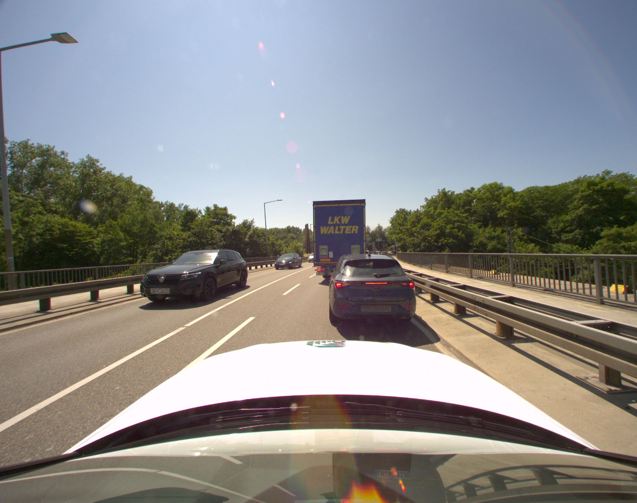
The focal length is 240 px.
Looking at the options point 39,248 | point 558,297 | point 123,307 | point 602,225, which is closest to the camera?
point 558,297

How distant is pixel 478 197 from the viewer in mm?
61278

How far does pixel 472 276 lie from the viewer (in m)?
9.88

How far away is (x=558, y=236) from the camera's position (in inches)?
1983

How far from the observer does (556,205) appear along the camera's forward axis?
186ft

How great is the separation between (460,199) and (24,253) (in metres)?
82.0

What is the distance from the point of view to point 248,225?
3639 centimetres

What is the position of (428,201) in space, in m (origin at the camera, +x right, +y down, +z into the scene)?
(28.73, -13.06, 64.88)

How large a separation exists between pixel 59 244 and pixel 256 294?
4038 centimetres

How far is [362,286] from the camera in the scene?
14.2ft

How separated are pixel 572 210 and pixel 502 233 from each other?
2268 centimetres

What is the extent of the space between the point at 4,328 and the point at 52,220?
38454 millimetres

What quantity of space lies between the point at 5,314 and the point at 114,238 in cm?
3965

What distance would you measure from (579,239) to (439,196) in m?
27.9

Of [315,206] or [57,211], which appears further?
[57,211]

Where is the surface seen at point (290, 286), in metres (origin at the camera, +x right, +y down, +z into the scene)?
(-1.43, 1.60, 10.55)

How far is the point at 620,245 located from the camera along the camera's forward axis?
1267 inches

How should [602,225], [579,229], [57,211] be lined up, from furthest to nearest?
[579,229]
[602,225]
[57,211]

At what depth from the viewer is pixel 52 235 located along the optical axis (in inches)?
1280

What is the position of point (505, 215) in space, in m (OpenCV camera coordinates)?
(39.98, -7.58, 52.08)

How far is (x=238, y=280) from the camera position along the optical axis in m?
10.4

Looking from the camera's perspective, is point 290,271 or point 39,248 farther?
point 39,248

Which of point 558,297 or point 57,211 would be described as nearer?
point 558,297
